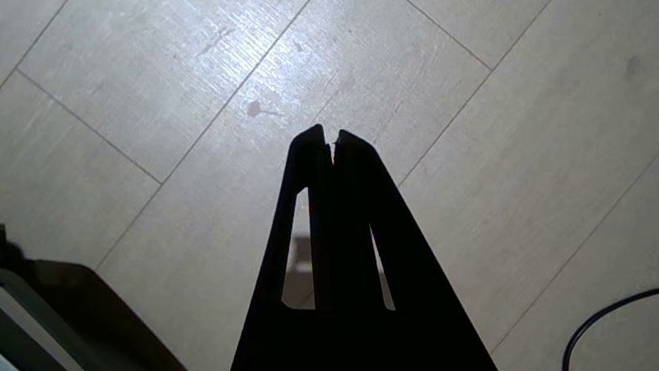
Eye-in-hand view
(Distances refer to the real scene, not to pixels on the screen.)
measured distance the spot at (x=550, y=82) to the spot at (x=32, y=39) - 21.7 inches
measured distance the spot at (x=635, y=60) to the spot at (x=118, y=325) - 24.6 inches
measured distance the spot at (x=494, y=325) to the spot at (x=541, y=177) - 6.7 inches
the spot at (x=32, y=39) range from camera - 20.9 inches
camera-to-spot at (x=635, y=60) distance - 23.1 inches
